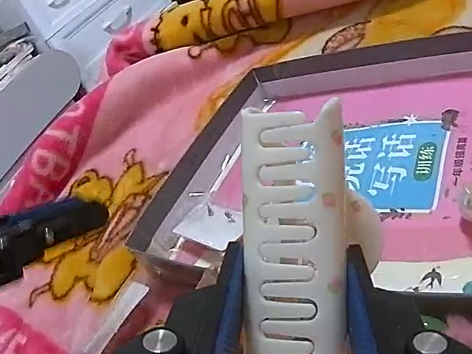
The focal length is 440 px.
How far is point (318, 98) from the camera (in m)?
0.415
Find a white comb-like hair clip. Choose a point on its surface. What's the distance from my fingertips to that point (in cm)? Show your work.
Where the fingertips would meet: pixel (298, 272), depth ~ 12.9 cm
White comb-like hair clip: pixel (290, 157), depth ~ 10.9 cm
Forward = object depth - fingertip depth = 10.9 - 12.9 = -2.0 cm
Right of the fingertips ~ -0.2 cm
Down from the fingertips ~ -3.5 cm
Distance = sqrt(forward**2 + right**2 + down**2) = sqrt((-2.0)**2 + (-0.2)**2 + (-3.5)**2) = 4.0 cm
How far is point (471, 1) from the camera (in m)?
0.431
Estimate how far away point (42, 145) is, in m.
0.506
